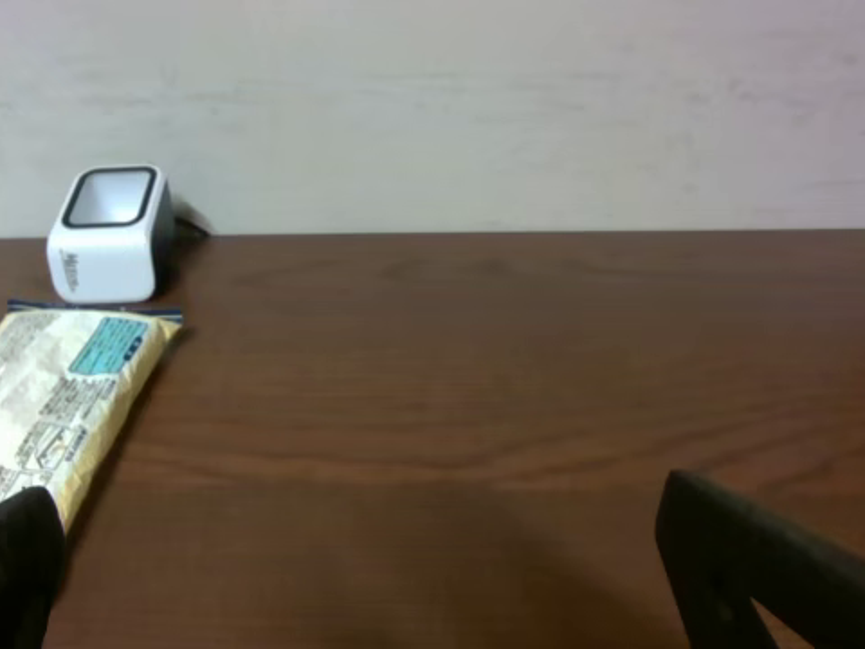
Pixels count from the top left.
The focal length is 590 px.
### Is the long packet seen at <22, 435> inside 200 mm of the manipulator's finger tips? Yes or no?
No.

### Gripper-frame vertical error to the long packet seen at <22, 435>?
Down: 117 mm.

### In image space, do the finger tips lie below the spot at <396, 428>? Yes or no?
Yes.

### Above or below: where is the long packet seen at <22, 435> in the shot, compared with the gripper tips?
Above.

